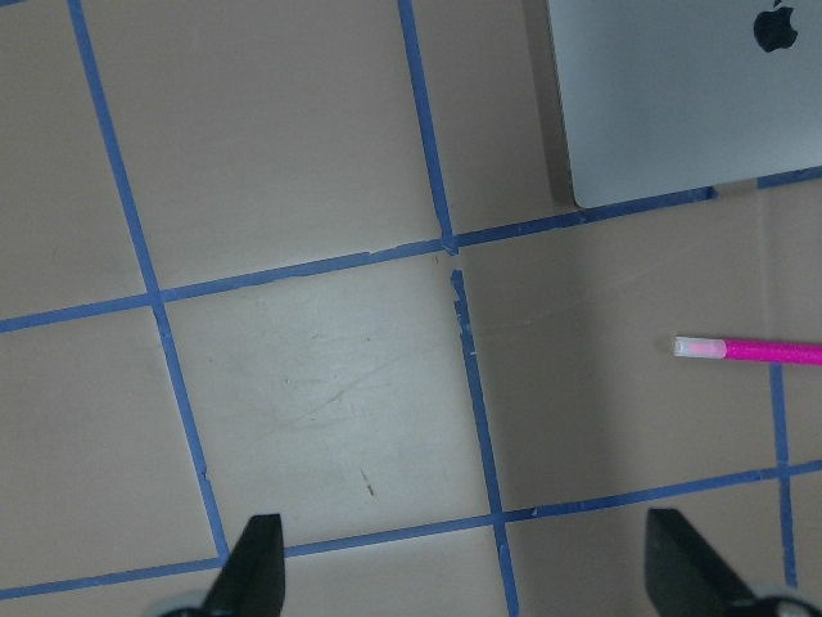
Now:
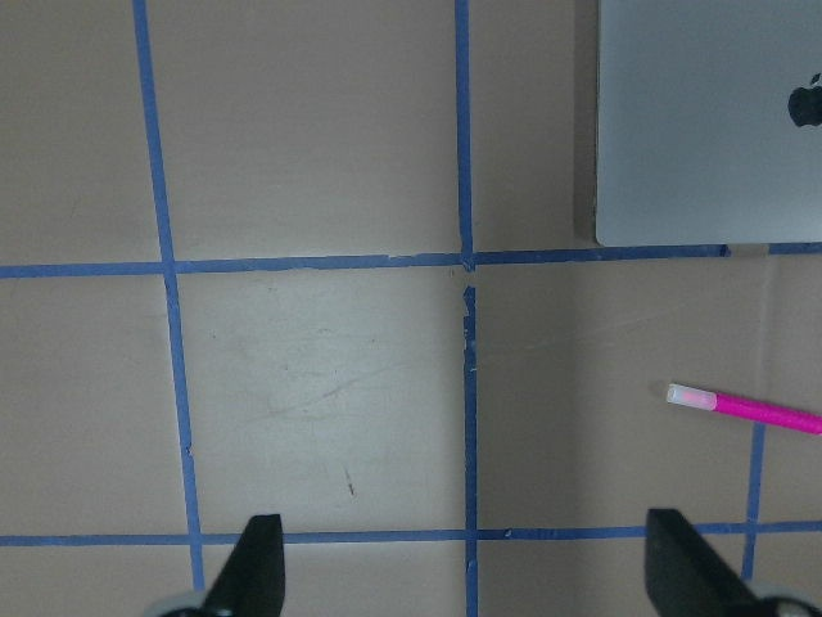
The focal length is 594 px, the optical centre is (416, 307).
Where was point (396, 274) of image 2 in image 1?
[380, 269]
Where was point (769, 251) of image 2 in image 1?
[758, 185]
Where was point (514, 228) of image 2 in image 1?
[491, 204]
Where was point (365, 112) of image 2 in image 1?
[322, 112]
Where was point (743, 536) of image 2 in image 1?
[776, 481]
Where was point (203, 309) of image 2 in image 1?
[195, 333]
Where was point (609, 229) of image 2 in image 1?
[587, 190]
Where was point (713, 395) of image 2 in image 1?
[722, 342]
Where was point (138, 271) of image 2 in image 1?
[126, 306]
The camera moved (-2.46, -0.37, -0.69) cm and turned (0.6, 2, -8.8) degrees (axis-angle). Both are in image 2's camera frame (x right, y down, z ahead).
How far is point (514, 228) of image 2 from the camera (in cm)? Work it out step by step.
Match in image 1: (491, 204)
Lens distortion: small
Corrected for the turn = (491, 204) rotated by (-0.6, -2, 8.8) degrees = (484, 222)
Disparity in x = 484 − 514 = -30 px
Pixels from centre = 484 − 416 = 68 px
Depth = (focal length × move right − pixels from centre × move ahead) / disparity = (594 × (-2.46) − 68 × (-0.69)) / (-30) = (-1461.24 − (-46.92)) / (-30) = -1414.32 / (-30) = 47.1 cm
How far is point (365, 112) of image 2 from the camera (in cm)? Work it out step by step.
Match in image 1: (322, 112)
Lens distortion: small
Corrected for the turn = (322, 112) rotated by (-0.6, -2, 8.8) degrees = (332, 104)
Disparity in x = 332 − 365 = -33 px
Pixels from centre = 332 − 416 = -84 px
Depth = (focal length × move right − pixels from centre × move ahead) / disparity = (594 × (-2.46) − (-84) × (-0.69)) / (-33) = (-1461.24 − 57.96) / (-33) = -1519.2 / (-33) = 46.0 cm
